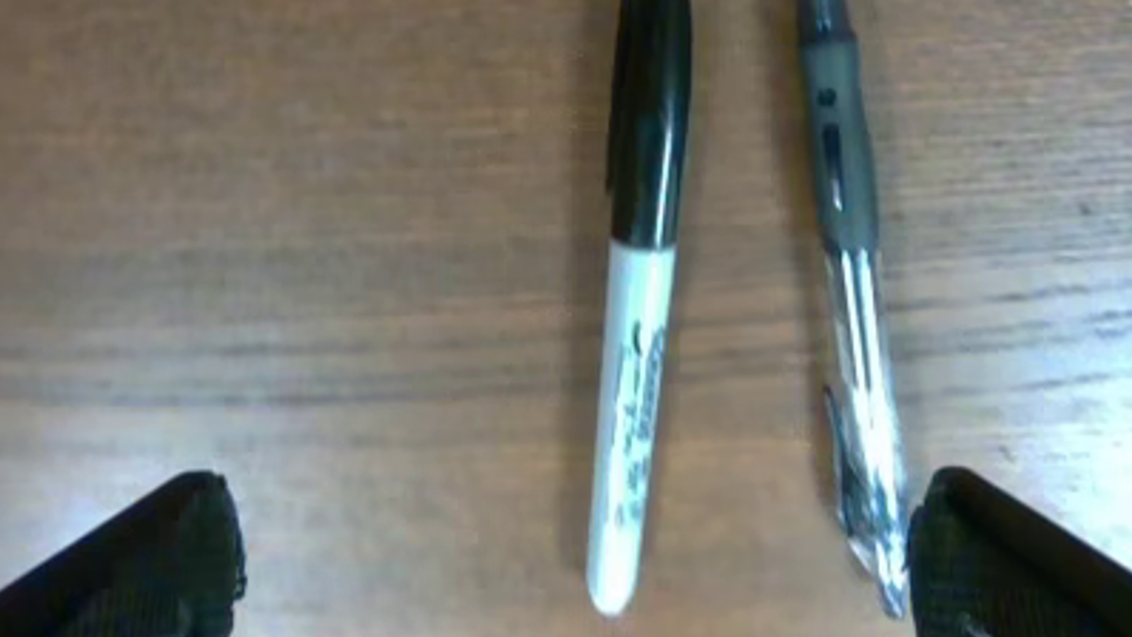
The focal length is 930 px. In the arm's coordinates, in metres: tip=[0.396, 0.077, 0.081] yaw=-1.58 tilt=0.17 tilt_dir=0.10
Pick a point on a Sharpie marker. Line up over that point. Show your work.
Sharpie marker: at (649, 120)
Going straight down, the gripper lands at: (595, 237)
Gap right in the image ≈ 0.010 m
Gap up in the image ≈ 0.026 m
Image right, in the arm's axes = (cos(yaw), sin(yaw)) = (cos(-1.58), sin(-1.58)) = (-0.009, -1.000)
Image up, in the arm's axes = (-sin(yaw), cos(yaw)) = (1.000, -0.009)
Move = gap right × image right + gap up × image up = 0.010 × (-0.009, -1.000) + 0.026 × (1.000, -0.009) = (0.026, -0.010) m
Goal = tip + move = (0.396, 0.077) + (0.026, -0.010) = (0.422, 0.067) m
Length of the move = √(0.026² + (-0.010)²) = 0.028 m
Lined up already (within 0.02 m)? 0.028 ≥ 0.02, so no
